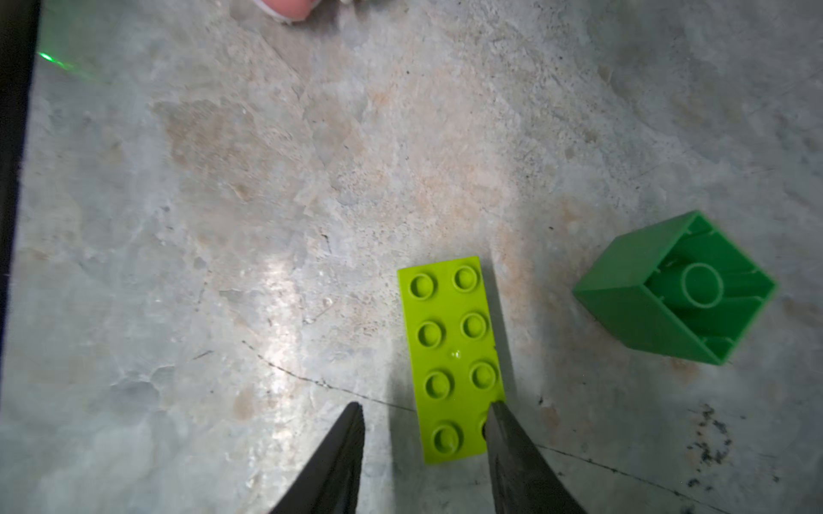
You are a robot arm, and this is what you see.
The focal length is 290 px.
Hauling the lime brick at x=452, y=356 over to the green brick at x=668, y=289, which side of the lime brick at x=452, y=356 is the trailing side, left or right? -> left
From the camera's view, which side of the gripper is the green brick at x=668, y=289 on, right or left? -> right
